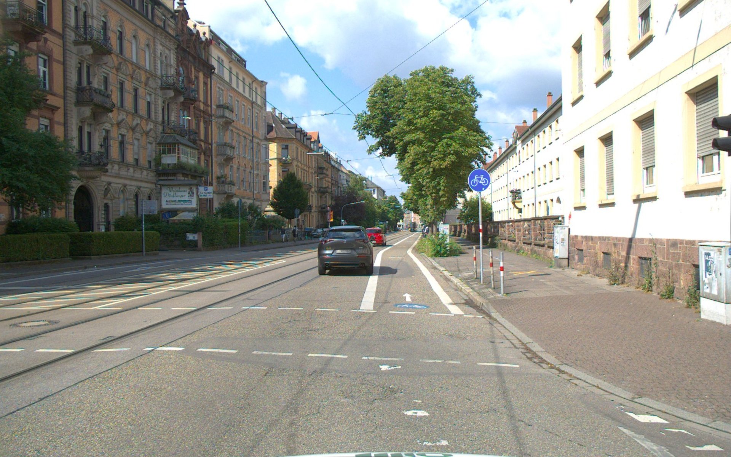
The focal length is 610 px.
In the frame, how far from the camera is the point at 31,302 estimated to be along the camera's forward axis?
13410 millimetres

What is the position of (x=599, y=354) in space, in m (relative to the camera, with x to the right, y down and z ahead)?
(2.79, 1.52, 7.53)

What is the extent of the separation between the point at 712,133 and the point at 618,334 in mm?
3967

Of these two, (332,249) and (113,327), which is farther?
(332,249)

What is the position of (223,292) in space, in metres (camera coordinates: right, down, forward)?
(-3.57, 1.55, 14.83)

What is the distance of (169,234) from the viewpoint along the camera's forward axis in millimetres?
42710

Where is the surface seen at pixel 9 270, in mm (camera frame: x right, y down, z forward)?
(-13909, 1672, 23626)

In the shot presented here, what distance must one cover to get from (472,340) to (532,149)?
55.4 m

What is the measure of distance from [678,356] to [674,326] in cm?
174

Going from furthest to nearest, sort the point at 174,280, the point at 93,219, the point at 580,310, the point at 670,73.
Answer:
the point at 93,219 → the point at 174,280 → the point at 670,73 → the point at 580,310

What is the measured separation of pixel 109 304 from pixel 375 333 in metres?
6.63

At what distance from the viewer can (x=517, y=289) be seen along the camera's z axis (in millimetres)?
13948

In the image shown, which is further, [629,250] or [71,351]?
[629,250]

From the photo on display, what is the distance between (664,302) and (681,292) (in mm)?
688

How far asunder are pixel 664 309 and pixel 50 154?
2402cm

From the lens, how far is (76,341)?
332 inches

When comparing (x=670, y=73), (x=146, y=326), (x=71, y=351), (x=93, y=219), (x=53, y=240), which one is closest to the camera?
(x=71, y=351)

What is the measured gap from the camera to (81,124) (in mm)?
38844

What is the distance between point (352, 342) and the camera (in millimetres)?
8254

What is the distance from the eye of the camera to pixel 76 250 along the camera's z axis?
1173 inches

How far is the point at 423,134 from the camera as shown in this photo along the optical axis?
3657 cm

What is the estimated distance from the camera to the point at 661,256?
11.9 metres

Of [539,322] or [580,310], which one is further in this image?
[580,310]
